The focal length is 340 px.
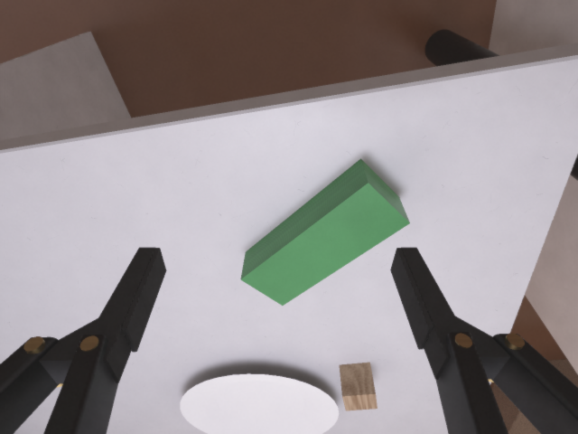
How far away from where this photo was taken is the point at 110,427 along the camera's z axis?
61.2cm

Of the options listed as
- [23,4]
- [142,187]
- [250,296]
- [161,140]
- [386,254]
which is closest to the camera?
[161,140]

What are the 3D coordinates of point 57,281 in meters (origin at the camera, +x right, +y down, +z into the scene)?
(-0.254, 0.071, 0.373)

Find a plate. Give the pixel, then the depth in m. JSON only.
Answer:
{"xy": [258, 406], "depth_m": 0.540}

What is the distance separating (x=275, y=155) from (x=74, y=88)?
88.6 centimetres

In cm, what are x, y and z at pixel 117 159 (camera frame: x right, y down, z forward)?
(-14.0, -4.7, 27.9)

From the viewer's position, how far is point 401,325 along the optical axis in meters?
0.408

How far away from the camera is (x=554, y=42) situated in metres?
0.728

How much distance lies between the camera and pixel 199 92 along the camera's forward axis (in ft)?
3.601

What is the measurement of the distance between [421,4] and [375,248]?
907mm

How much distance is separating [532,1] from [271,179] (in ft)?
2.923

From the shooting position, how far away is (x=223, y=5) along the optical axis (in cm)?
95.0

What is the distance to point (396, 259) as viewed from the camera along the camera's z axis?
0.132 meters

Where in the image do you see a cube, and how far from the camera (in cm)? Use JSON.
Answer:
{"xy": [358, 386], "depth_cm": 43.8}

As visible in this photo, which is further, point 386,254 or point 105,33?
point 105,33

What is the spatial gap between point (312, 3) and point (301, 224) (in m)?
0.889

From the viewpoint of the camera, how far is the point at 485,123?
0.254 metres

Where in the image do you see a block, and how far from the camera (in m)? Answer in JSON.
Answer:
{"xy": [324, 234], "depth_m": 0.276}

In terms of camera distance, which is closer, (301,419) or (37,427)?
(301,419)

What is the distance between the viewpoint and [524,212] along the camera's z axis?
303 mm
